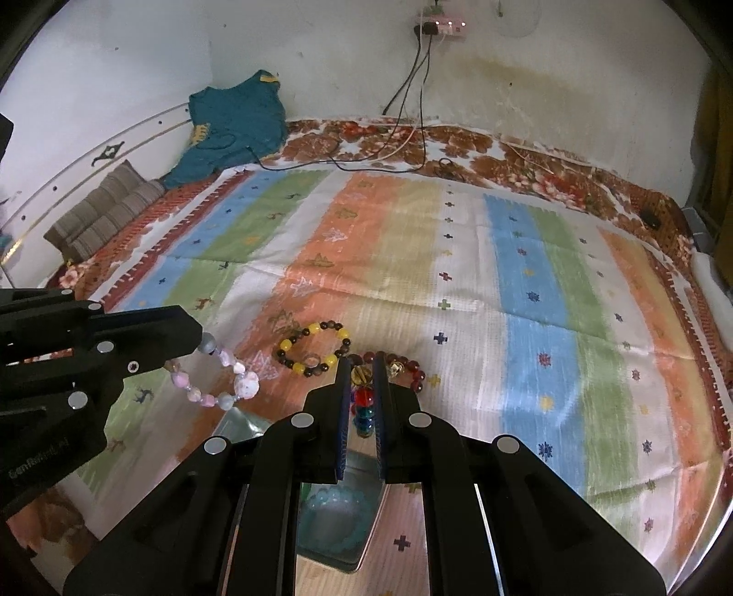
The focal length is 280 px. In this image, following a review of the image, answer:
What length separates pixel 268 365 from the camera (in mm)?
306

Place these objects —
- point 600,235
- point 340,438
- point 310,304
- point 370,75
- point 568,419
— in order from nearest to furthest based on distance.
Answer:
point 340,438, point 568,419, point 310,304, point 600,235, point 370,75

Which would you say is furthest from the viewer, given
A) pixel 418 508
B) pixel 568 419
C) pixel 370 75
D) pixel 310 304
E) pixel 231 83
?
pixel 231 83

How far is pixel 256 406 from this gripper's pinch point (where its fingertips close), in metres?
0.20

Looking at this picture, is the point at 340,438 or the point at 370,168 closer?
the point at 340,438

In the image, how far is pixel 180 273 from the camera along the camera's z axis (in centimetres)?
41.6

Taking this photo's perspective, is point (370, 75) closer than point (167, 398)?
No

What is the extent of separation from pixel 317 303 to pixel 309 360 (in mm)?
85

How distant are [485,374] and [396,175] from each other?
1.757 feet

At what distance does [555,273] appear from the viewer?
416mm

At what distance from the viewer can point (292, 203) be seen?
562 millimetres

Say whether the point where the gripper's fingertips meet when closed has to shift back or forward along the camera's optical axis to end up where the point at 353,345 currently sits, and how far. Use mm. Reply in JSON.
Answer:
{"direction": "forward", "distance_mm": 200}

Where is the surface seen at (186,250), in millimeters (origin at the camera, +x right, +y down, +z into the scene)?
(-347, -96, 462)

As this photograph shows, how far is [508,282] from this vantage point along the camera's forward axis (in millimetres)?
397

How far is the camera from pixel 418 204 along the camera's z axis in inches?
21.76

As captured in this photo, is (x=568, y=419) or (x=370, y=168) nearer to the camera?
(x=568, y=419)

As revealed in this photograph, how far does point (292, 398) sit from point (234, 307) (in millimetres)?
162

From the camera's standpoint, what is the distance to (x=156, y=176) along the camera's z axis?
0.76m

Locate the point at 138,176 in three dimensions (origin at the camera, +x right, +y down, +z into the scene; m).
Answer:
(-0.756, -0.408, 0.639)

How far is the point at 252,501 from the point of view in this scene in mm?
47

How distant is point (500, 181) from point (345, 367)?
2.485 ft

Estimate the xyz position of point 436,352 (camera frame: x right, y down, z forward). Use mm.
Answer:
(83, 61, 317)

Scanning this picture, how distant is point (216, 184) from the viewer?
67.1cm

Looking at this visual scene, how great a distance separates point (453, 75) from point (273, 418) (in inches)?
41.41

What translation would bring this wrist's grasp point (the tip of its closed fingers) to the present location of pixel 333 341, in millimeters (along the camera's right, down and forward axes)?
(-40, 13, 205)

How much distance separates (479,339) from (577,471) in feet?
0.69

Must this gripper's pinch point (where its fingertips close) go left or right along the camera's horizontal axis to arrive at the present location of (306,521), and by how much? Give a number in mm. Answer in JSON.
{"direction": "left", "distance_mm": 53}
